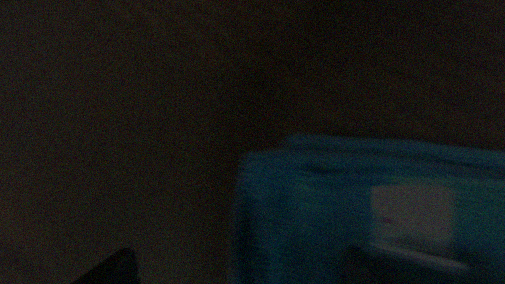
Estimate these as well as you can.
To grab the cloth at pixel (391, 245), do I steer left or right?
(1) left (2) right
2
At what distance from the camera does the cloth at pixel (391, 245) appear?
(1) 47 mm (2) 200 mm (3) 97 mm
3
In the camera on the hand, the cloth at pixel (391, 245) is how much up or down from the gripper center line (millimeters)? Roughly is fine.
up by 6 mm
